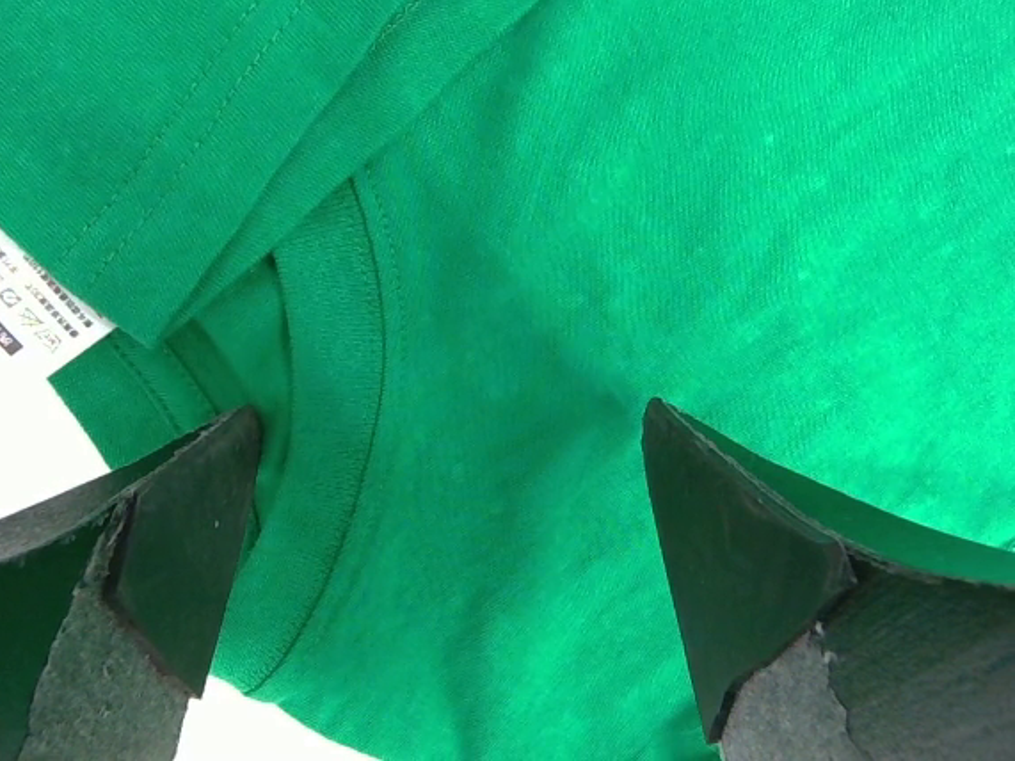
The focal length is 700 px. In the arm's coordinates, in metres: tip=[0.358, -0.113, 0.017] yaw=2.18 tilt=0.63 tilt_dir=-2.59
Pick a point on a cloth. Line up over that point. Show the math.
Cloth: pixel (448, 187)
Spot straight below the gripper: (447, 419)
Error right in the image ≈ 0.000 m
Error up in the image ≈ 0.049 m
Image right, in the arm's axes = (cos(yaw), sin(yaw)) = (cos(2.18), sin(2.18)) = (-0.572, 0.820)
Image up, in the arm's axes = (-sin(yaw), cos(yaw)) = (-0.820, -0.572)
Move = error right * image right + error up * image up = 0.000 * (-0.572, 0.820) + 0.049 * (-0.820, -0.572) = (-0.040, -0.028) m
New position = tip + move = (0.358, -0.113) + (-0.040, -0.028) = (0.318, -0.141) m
Length of the move = sqrt((-0.040)^2 + (-0.028)^2) = 0.049 m
Lined up before moving (within 0.02 m)? 0.049 >= 0.02, so no
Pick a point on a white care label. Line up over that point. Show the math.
White care label: pixel (2, 297)
Spot straight below the gripper: (447, 419)
Error right in the image ≈ -0.090 m
Error up in the image ≈ 0.028 m
Image right, in the arm's axes = (cos(yaw), sin(yaw)) = (cos(2.18), sin(2.18)) = (-0.572, 0.820)
Image up, in the arm's axes = (-sin(yaw), cos(yaw)) = (-0.820, -0.572)
Move = error right * image right + error up * image up = -0.090 * (-0.572, 0.820) + 0.028 * (-0.820, -0.572) = (0.029, -0.090) m
New position = tip + move = (0.358, -0.113) + (0.029, -0.090) = (0.387, -0.203) m
Length of the move = sqrt(0.029^2 + (-0.090)^2) = 0.095 m
Lined up before moving (within 0.02 m)? 0.095 >= 0.02, so no
